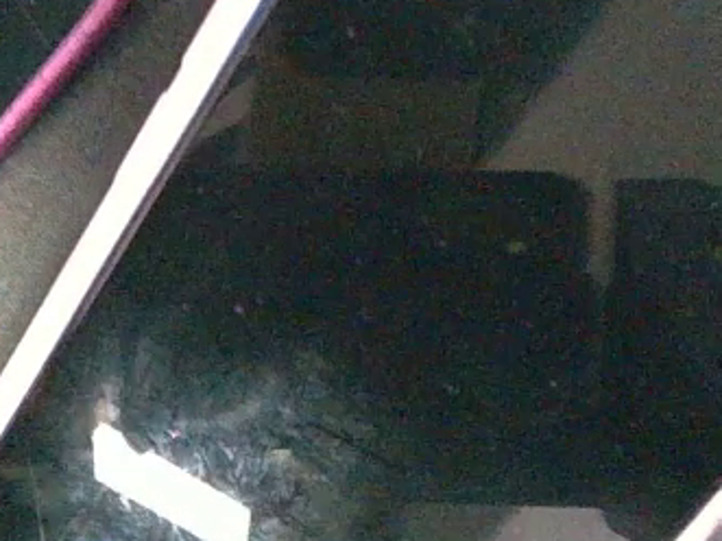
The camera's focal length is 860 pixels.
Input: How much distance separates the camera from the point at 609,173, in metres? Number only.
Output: 0.095
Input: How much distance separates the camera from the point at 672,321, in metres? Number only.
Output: 0.101
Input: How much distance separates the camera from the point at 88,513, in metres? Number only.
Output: 0.107
